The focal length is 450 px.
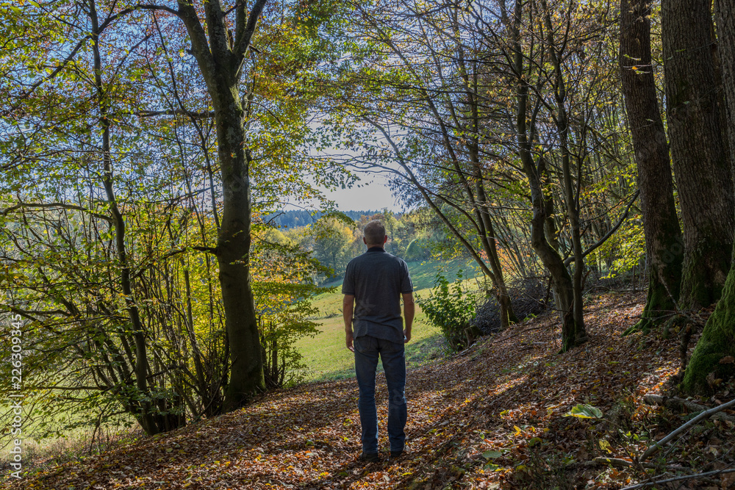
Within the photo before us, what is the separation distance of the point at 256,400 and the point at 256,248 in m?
2.52

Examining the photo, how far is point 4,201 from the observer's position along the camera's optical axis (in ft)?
18.4

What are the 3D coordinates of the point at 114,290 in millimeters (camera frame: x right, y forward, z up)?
(-3398, 5996, -612)

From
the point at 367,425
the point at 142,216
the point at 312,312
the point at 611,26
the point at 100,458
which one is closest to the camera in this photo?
the point at 367,425

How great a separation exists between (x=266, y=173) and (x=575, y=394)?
6.72 m

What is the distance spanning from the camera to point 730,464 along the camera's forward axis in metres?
1.99

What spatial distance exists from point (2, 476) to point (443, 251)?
39.7 ft

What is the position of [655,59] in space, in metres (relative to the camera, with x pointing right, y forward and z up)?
(4.68, 7.25, 3.02)

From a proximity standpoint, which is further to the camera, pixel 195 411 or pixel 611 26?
pixel 195 411

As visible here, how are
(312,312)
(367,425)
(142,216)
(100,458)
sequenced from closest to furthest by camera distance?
(367,425)
(100,458)
(142,216)
(312,312)

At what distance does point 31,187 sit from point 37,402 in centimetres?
290

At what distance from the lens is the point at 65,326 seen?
6.18 metres

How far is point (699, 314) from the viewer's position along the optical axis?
12.6 ft

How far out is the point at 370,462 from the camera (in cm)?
381

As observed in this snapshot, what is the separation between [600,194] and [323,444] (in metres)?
8.07

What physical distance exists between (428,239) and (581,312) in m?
9.88

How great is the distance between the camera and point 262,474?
12.4ft

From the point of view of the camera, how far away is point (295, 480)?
12.1ft

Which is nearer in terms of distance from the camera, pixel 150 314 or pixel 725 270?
pixel 725 270

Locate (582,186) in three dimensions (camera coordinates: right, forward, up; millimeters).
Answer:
(4342, 9023, 1187)

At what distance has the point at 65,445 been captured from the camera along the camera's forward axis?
423 inches

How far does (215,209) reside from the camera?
7.53 metres

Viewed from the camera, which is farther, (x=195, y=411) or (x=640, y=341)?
(x=195, y=411)
